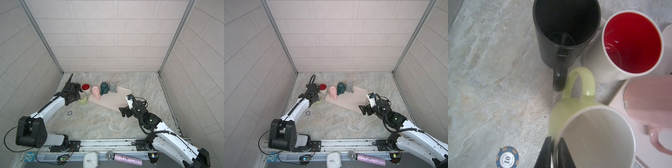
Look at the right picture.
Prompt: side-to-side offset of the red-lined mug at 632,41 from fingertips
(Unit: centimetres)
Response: 13.2 to the right

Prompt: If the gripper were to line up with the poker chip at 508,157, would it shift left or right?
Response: left

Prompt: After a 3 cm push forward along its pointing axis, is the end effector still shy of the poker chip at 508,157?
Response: Yes

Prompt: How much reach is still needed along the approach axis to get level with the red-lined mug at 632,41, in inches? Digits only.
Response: 4.4

